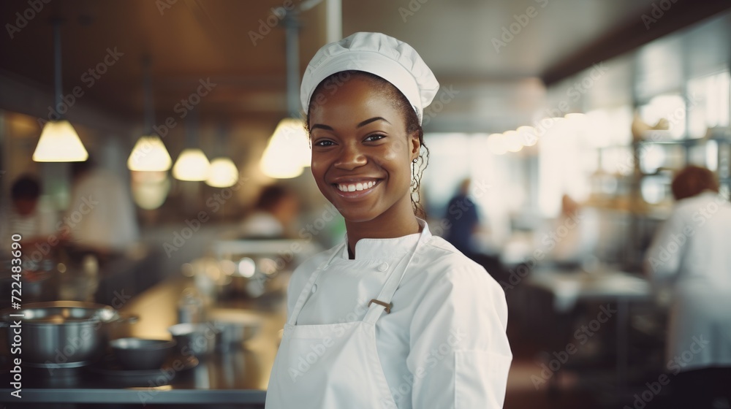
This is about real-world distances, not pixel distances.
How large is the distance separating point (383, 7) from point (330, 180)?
8.58ft

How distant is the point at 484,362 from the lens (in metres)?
1.06

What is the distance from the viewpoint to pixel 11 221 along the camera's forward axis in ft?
14.3

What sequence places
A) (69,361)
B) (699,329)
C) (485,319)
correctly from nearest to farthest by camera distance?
1. (485,319)
2. (69,361)
3. (699,329)

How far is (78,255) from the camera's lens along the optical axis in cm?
421

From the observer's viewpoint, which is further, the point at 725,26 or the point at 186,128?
the point at 186,128

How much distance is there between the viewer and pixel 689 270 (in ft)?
11.1

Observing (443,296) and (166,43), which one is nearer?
(443,296)

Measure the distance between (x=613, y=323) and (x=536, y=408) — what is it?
1.39 meters

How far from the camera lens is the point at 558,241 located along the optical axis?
21.0ft

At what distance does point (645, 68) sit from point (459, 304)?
5001mm

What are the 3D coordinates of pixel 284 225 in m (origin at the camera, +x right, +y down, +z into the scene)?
(-0.85, 0.22, 6.41)

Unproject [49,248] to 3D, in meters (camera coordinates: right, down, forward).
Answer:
(-2.01, 0.28, 3.88)

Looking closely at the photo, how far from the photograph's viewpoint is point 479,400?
3.42ft

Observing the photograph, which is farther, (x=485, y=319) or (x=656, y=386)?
(x=656, y=386)

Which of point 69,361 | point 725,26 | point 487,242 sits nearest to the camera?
point 69,361

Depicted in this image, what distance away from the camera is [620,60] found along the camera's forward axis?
498cm

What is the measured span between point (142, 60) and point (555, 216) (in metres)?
7.95

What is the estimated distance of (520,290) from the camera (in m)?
7.34

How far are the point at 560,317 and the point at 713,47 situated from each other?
8.41ft

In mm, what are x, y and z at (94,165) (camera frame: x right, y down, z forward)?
(-2397, -346, 5391)

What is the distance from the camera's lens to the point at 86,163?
17.8ft

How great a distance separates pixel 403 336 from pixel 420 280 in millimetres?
112
